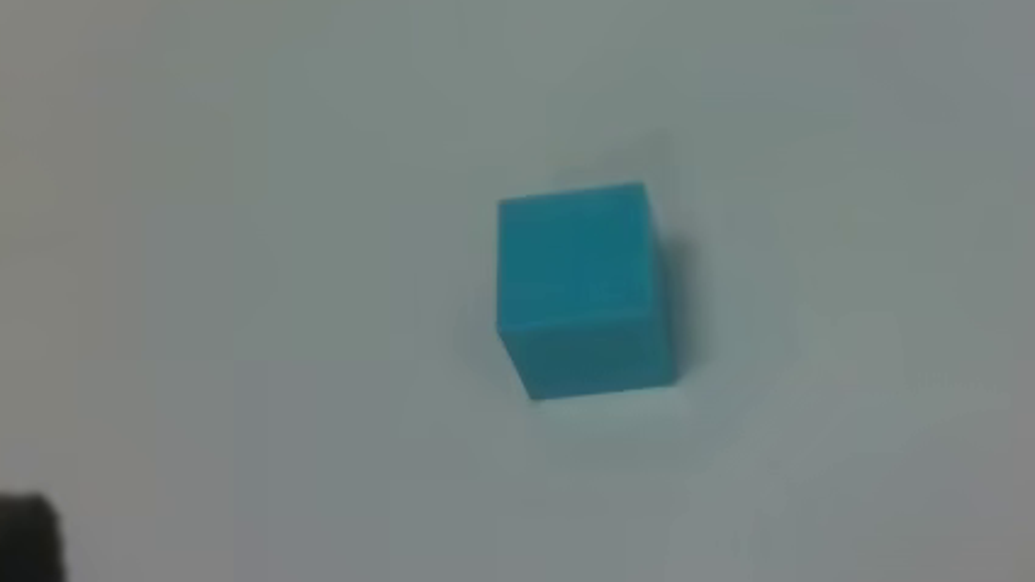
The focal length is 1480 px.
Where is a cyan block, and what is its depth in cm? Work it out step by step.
Pixel: (580, 276)
Opposite edges: (567, 194), (592, 392)
Size in the image = sqrt((592 - 567)**2 + (392 - 194)**2) = 200 px
Real size ~ 5.4 cm
Depth = focal length * real size / size in the image = 1480 * 5.4 / 200 = 40.0 cm
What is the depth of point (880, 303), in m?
0.400
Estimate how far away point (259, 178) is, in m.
0.466
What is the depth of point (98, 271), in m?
0.453
